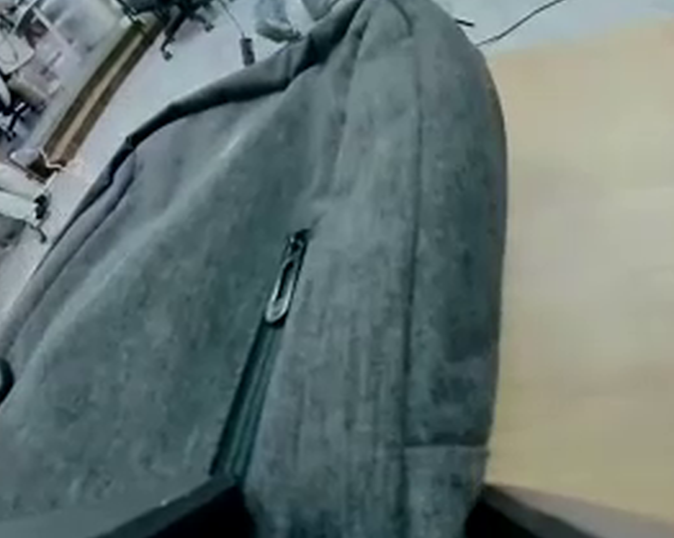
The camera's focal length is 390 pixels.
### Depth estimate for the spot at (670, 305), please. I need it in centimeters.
13.4 centimeters

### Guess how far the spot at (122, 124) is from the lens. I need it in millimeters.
2123 millimeters

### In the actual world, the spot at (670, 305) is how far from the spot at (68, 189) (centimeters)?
278.9 centimeters

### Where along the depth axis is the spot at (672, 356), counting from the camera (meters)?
0.125 meters

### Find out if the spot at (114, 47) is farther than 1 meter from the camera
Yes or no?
yes

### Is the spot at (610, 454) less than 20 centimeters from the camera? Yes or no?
yes

